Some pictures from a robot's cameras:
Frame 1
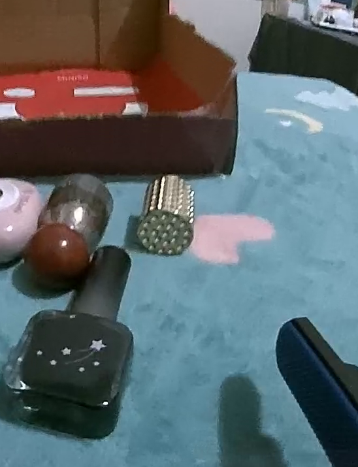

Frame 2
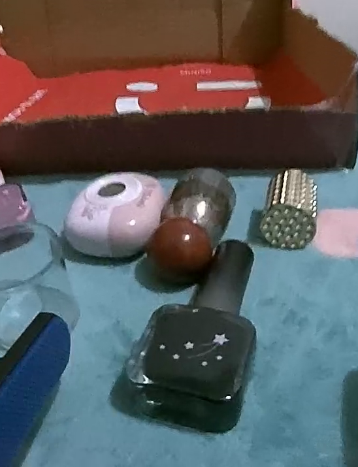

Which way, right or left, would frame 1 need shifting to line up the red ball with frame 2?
right
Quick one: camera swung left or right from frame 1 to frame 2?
left
